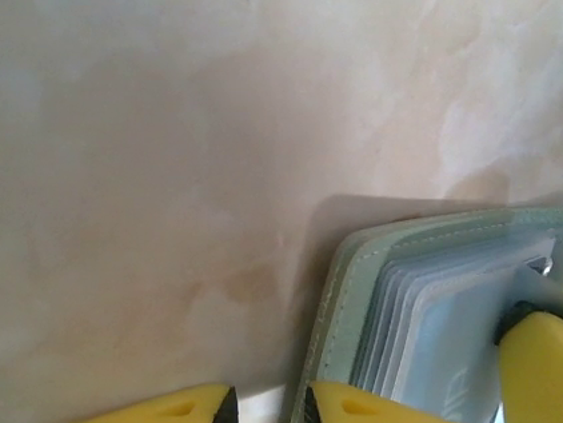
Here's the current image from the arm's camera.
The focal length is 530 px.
- range to the surface at (95, 56): 5.8 centimeters
- closer: the surface at (438, 331) or the surface at (56, 262): the surface at (56, 262)
- the surface at (443, 126) range from camera: 10.0 centimeters
- viewer distance to the surface at (472, 31): 9.5 centimeters
- straight-line distance the surface at (438, 331) to the surface at (159, 328): 5.5 centimeters
